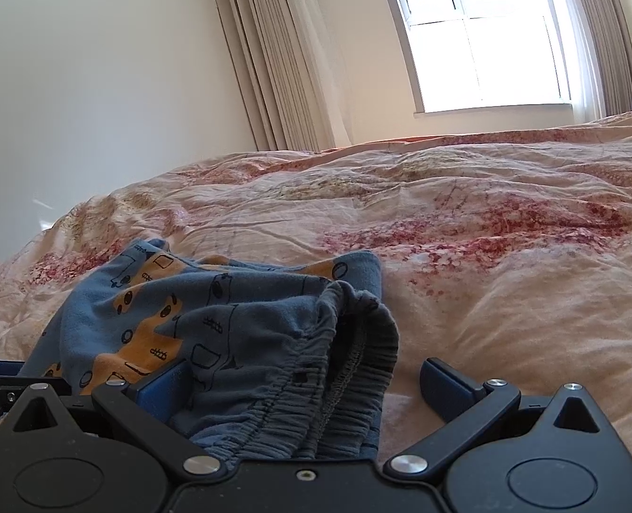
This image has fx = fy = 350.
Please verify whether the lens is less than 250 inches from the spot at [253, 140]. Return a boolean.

True

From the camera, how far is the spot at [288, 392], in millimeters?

~105 millimeters

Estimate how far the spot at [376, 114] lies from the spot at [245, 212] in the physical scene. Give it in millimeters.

~2498 millimeters

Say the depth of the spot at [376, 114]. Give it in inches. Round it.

~101 inches

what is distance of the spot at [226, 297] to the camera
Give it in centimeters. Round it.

~17 centimeters

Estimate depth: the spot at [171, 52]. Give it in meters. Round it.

~1.99 meters

